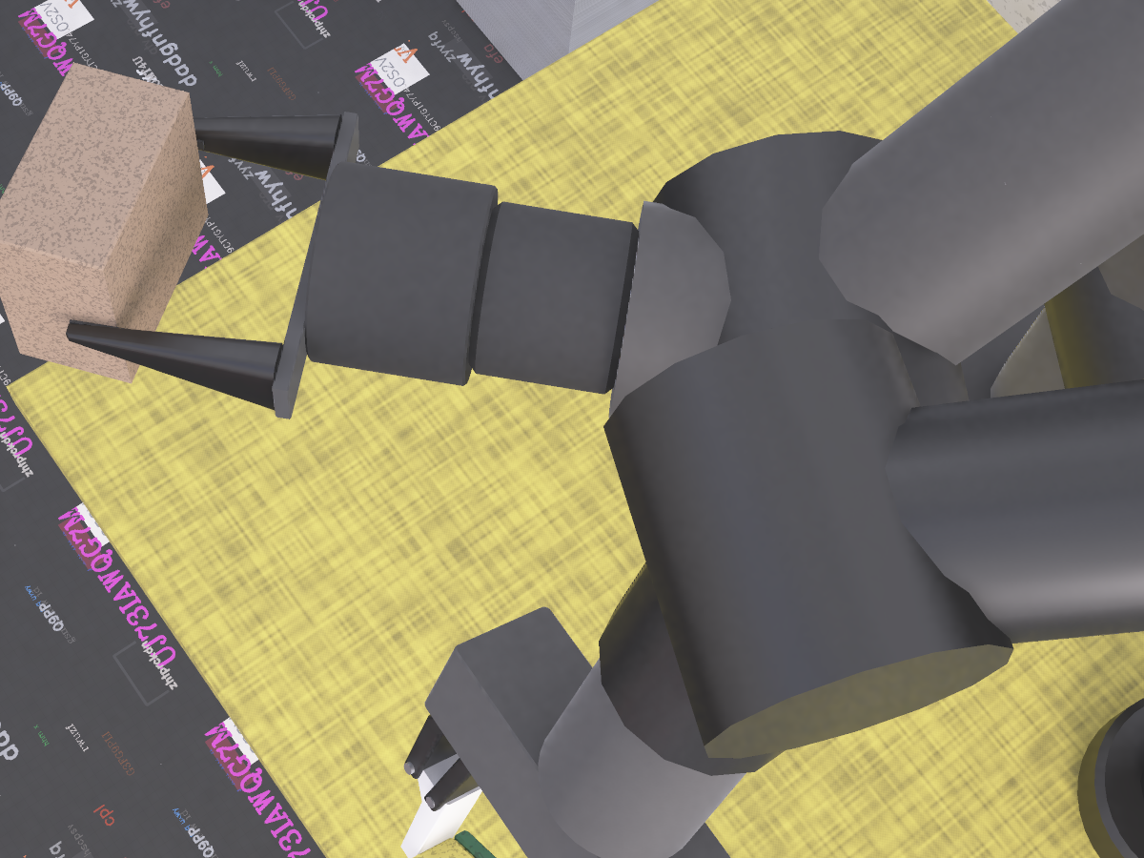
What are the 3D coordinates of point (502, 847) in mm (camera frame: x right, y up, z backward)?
(-36, -216, -941)

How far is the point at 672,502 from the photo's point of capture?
1.527 ft

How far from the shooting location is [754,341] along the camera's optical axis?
18.23 inches

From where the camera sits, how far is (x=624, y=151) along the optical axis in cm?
110.5

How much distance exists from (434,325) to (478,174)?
0.442 metres

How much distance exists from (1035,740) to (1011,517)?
1.894ft

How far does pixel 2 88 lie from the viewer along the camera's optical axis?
2.140 m

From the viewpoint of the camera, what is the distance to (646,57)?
1132 millimetres

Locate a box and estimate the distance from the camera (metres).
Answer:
(100, 215), 0.653 metres

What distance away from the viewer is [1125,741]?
951 mm

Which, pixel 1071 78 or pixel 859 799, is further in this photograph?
pixel 859 799

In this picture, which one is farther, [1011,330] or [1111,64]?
[1011,330]

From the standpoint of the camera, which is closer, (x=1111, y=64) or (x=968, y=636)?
(x=968, y=636)

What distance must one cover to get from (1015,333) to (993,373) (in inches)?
1.16

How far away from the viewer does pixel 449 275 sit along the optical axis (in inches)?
25.98

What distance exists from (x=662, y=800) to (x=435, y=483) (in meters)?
0.495

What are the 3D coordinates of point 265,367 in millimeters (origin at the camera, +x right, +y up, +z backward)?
(-111, 22, -657)

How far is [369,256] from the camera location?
2.165ft
